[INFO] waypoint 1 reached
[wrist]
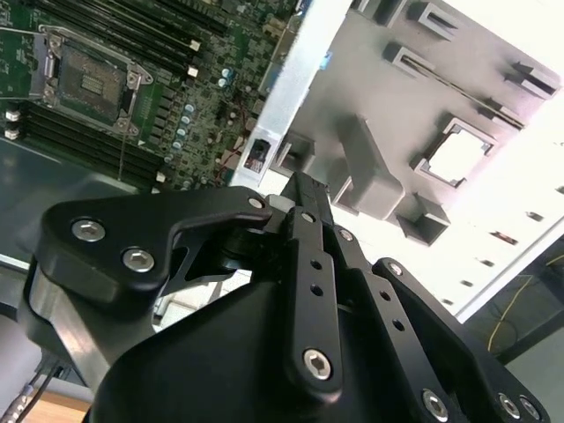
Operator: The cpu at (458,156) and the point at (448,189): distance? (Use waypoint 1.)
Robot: 0.048 meters
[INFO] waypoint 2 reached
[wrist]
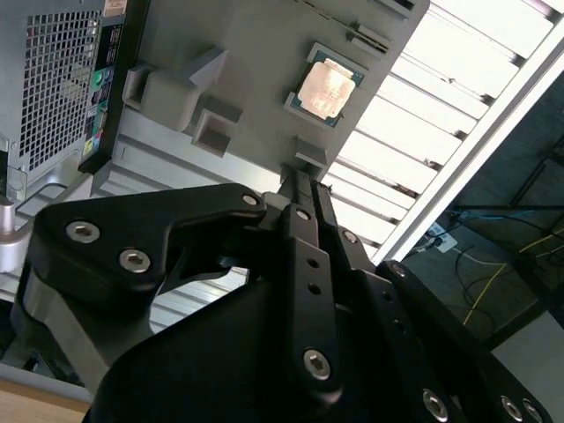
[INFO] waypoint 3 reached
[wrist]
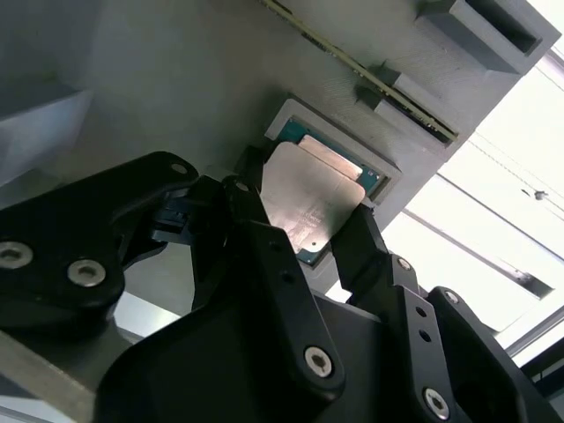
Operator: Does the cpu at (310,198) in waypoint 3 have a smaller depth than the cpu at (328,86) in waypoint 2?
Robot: yes
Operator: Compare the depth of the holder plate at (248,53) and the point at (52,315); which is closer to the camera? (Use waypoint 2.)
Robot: the point at (52,315)
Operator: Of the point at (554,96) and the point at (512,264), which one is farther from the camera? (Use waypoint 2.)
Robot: the point at (512,264)
